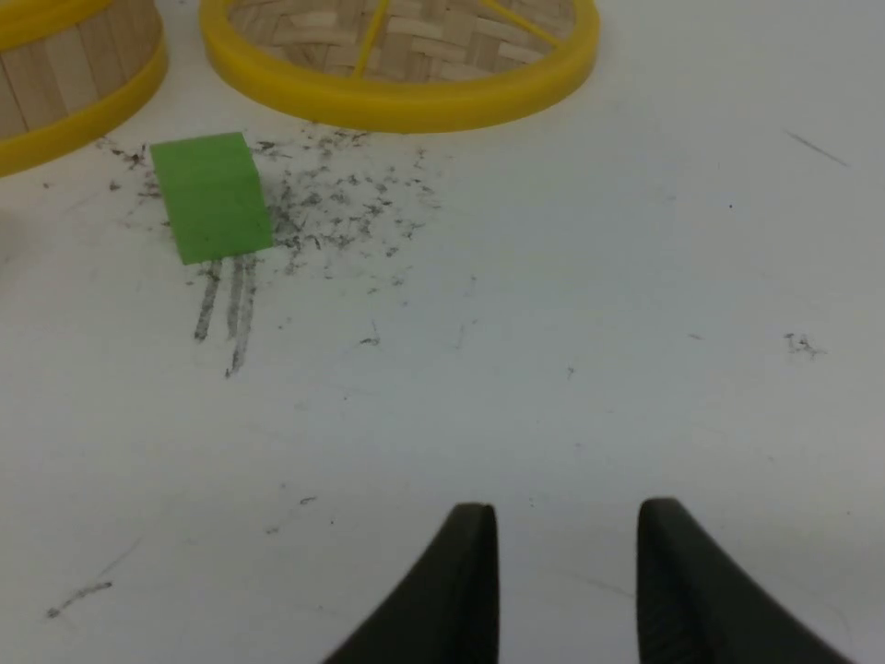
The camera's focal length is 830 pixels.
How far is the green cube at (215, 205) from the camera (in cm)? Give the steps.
True span ≈ 4.6 cm
Opposite edges: (198, 138), (228, 255)
Apparent span = √((228 - 198)² + (255 - 138)²) = 121 px
Depth = focal length · true span / apparent span = 830 · 4.6 / 121 = 31.6 cm
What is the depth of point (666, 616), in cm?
9.7
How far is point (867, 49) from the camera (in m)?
0.512
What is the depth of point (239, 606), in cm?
22.7
